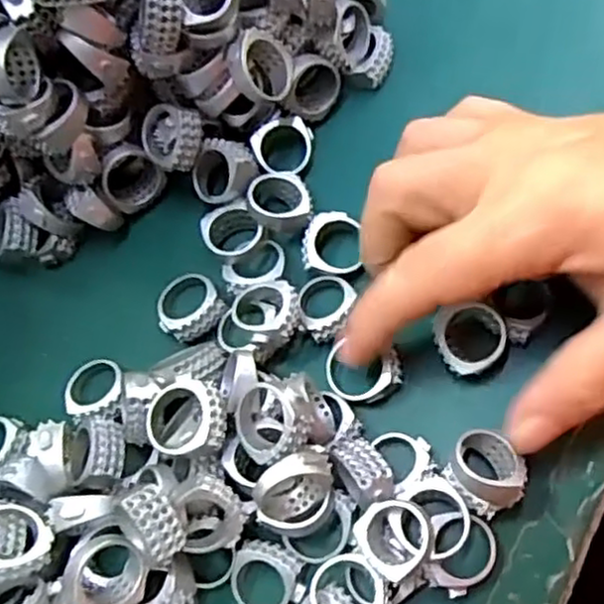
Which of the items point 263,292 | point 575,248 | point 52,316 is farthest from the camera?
point 52,316

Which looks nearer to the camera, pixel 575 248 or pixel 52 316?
pixel 575 248

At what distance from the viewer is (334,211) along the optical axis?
0.264 metres

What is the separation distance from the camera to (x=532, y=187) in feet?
0.656

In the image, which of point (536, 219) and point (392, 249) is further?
point (392, 249)

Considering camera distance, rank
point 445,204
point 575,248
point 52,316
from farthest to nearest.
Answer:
1. point 52,316
2. point 445,204
3. point 575,248

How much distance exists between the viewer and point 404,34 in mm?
287

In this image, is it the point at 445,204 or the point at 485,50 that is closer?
the point at 445,204

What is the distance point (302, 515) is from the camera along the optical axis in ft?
0.714

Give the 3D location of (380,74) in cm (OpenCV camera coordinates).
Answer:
(3.1, -8.7, 28.2)

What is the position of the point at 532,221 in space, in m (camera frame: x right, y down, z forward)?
(0.064, -0.022, 0.197)

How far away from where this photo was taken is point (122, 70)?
0.256 m

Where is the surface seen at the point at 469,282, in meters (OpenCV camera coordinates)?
(0.048, -0.006, 0.204)

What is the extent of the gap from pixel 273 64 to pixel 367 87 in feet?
0.131

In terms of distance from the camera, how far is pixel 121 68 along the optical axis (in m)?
0.256

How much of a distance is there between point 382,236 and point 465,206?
29 millimetres

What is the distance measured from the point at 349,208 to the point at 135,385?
99 mm

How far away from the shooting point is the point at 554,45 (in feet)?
0.919

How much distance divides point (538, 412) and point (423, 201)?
0.235 ft

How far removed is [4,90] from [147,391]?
104mm

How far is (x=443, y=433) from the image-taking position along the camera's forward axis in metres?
0.235

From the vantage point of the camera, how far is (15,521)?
23.3cm

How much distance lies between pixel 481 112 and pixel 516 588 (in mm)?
155
